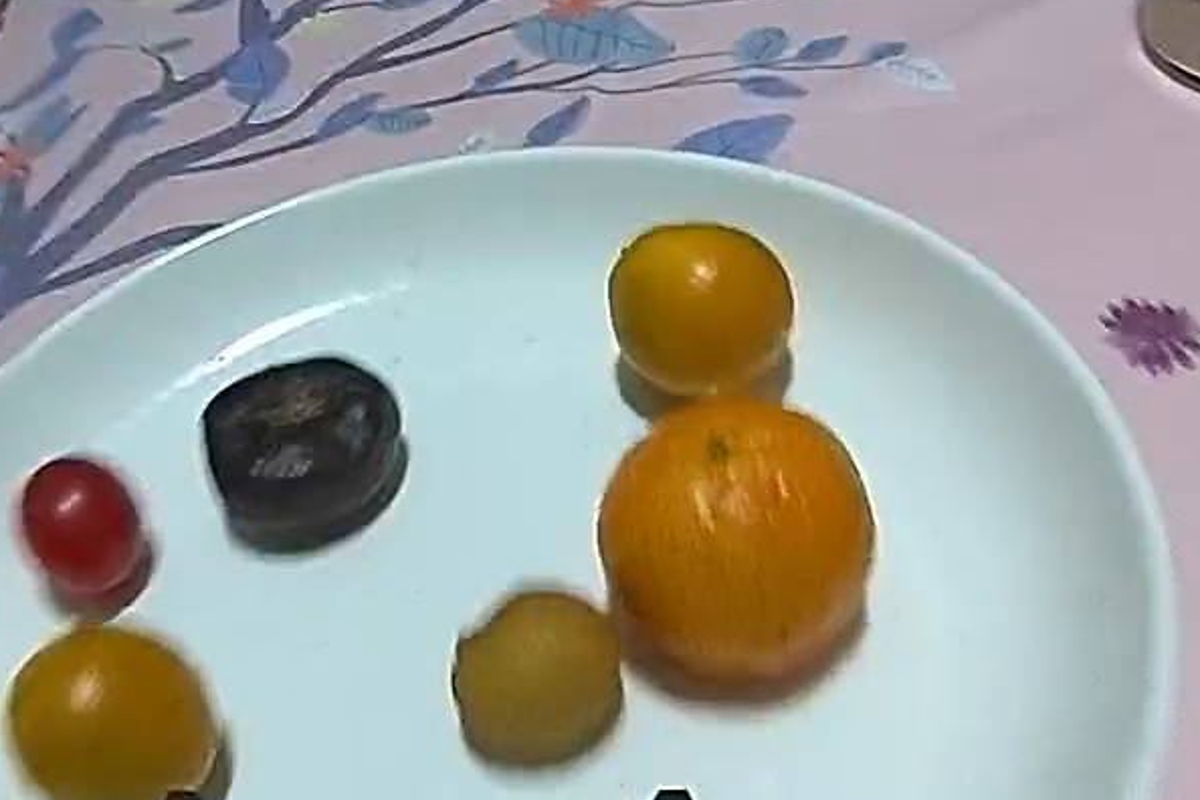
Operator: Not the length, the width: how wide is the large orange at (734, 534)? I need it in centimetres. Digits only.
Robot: 4.6
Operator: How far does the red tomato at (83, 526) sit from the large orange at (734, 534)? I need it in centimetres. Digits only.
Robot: 13.0
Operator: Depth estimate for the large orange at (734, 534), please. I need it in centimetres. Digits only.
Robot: 19.2
